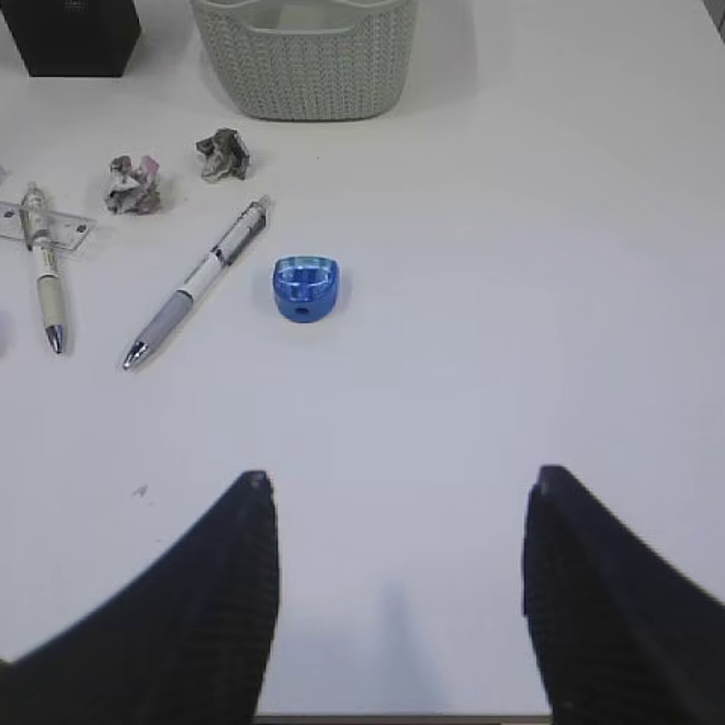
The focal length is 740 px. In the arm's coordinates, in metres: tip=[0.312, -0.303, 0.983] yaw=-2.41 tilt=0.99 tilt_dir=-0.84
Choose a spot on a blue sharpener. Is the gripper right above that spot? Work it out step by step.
Blue sharpener: pixel (305, 280)
Going straight down, the gripper lands at: (389, 681)
Gap right in the image ≈ -0.046 m
Gap up in the image ≈ 0.211 m
Image right, in the arm's axes = (cos(yaw), sin(yaw)) = (cos(-2.41), sin(-2.41)) = (-0.744, -0.668)
Image up, in the arm's axes = (-sin(yaw), cos(yaw)) = (0.668, -0.744)
Move = gap right × image right + gap up × image up = -0.046 × (-0.744, -0.668) + 0.211 × (0.668, -0.744) = (0.175, -0.126) m
Goal = tip + move = (0.312, -0.303) + (0.175, -0.126) = (0.487, -0.429) m
Length of the move = √(0.175² + (-0.126)²) = 0.216 m
Lined up (within 0.02 m)? 0.216 ≥ 0.02, so no
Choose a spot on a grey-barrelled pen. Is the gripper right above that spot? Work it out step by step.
Grey-barrelled pen: pixel (252, 219)
Going straight down, the gripper lands at: (389, 681)
Gap right in the image ≈ -0.084 m
Gap up in the image ≈ 0.269 m
Image right, in the arm's axes = (cos(yaw), sin(yaw)) = (cos(-2.41), sin(-2.41)) = (-0.744, -0.668)
Image up, in the arm's axes = (-sin(yaw), cos(yaw)) = (0.668, -0.744)
Move = gap right × image right + gap up × image up = -0.084 × (-0.744, -0.668) + 0.269 × (0.668, -0.744) = (0.242, -0.144) m
Goal = tip + move = (0.312, -0.303) + (0.242, -0.144) = (0.554, -0.447) m
Length of the move = √(0.242² + (-0.144)²) = 0.282 m
Lined up (within 0.02 m)? 0.282 ≥ 0.02, so no
